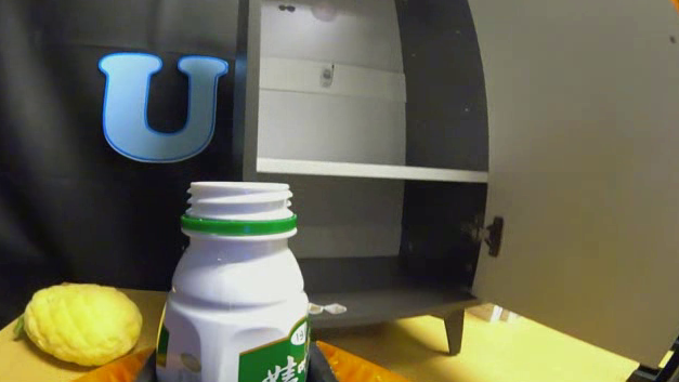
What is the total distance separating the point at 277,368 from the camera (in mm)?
95

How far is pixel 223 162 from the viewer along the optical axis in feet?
2.402

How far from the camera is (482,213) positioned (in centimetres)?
48.0

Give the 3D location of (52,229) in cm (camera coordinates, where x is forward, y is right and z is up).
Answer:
(56.0, -61.4, -10.6)

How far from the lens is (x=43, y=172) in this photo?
0.543 metres

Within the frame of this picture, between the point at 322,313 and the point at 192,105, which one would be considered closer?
the point at 322,313

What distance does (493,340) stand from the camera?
0.554 m

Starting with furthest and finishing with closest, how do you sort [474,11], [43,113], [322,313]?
[43,113] → [474,11] → [322,313]

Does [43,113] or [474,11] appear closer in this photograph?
[474,11]

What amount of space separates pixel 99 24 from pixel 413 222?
2.820ft

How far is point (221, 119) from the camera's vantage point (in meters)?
0.726

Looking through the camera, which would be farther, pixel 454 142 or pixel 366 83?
pixel 366 83

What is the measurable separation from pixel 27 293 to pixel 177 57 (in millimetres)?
744

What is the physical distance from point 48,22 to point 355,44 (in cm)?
73.3

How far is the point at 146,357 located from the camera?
0.107 metres

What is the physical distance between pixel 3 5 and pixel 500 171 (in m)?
1.139

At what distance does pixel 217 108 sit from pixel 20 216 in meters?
0.549

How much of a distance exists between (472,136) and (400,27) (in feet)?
1.210

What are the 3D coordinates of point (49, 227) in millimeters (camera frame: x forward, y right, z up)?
(556, -621, -100)

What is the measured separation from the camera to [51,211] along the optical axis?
1.828 feet

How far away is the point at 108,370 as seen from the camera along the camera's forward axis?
0.298 ft

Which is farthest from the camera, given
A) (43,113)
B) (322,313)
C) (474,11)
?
(43,113)

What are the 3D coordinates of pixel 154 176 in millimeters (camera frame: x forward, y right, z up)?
(665, -394, 34)
